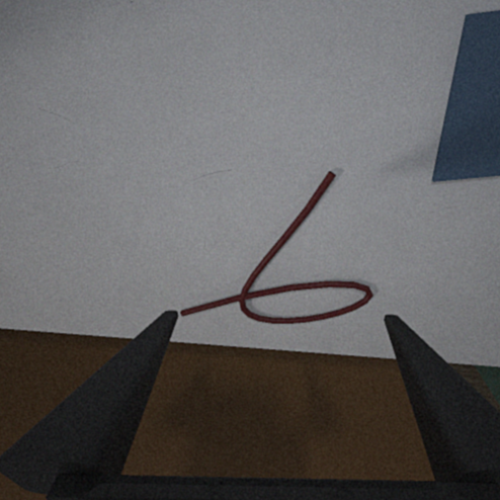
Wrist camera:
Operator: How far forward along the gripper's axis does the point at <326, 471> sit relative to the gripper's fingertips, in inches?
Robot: 2.5
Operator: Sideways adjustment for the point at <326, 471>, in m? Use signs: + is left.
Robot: -0.067
